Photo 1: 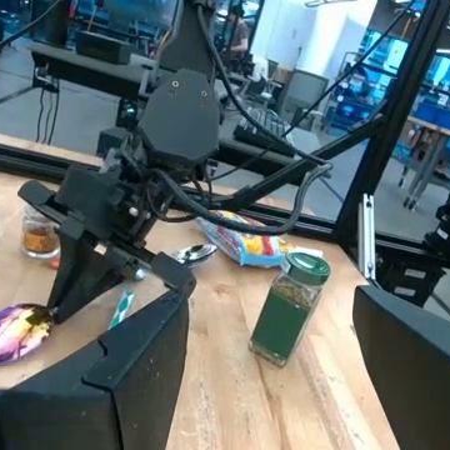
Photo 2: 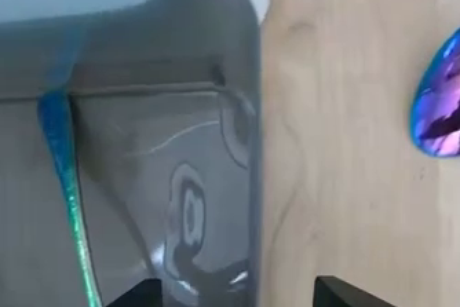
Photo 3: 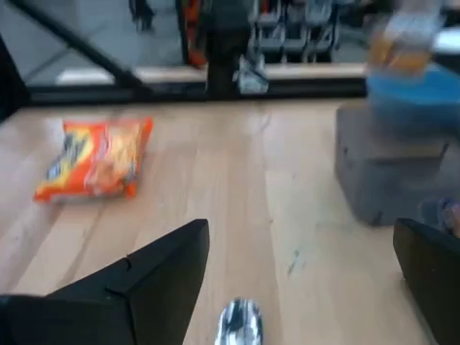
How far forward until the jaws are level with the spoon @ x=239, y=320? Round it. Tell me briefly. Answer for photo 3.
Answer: Estimated 9 centimetres.
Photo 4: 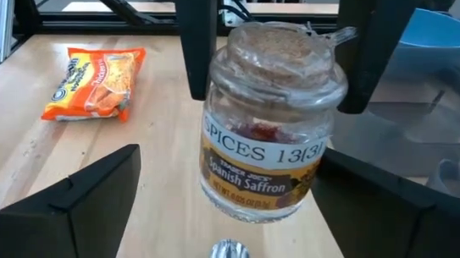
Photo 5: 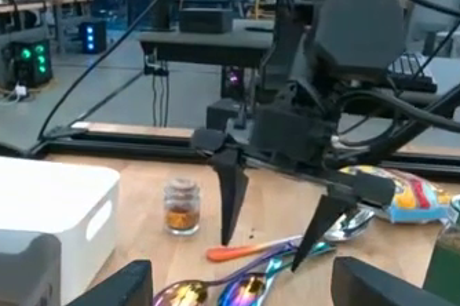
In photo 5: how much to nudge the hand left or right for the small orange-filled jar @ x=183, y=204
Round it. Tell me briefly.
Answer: My estimate is 3 centimetres to the left.
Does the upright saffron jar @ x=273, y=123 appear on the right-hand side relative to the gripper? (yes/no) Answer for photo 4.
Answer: yes
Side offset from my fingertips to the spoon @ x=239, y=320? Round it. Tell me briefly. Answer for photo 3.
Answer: Close to 3 centimetres to the left.
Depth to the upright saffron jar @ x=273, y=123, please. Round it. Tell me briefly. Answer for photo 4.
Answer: Its depth is about 7 centimetres.
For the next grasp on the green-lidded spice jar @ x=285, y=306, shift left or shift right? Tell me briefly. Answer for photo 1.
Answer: For the green-lidded spice jar @ x=285, y=306, it's right.
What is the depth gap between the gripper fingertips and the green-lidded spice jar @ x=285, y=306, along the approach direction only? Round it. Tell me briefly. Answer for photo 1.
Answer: 23 centimetres from the fingertips.
